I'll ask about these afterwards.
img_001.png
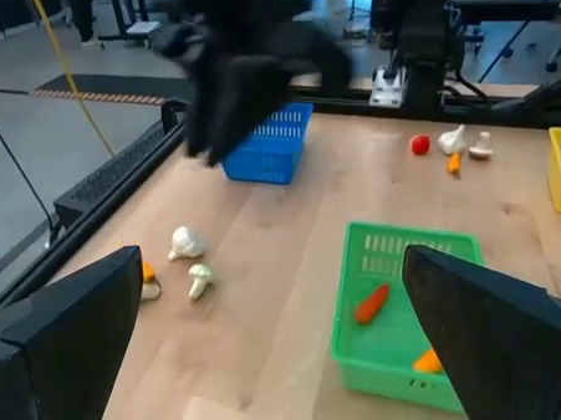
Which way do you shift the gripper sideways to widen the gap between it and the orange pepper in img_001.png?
left
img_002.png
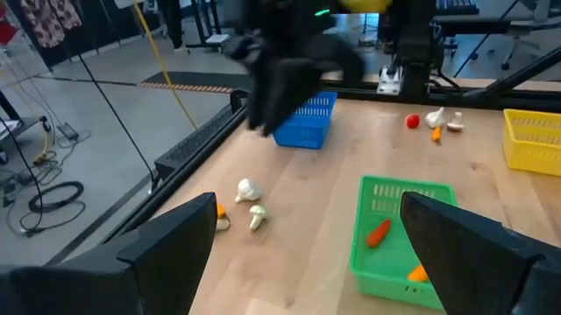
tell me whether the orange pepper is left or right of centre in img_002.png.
right
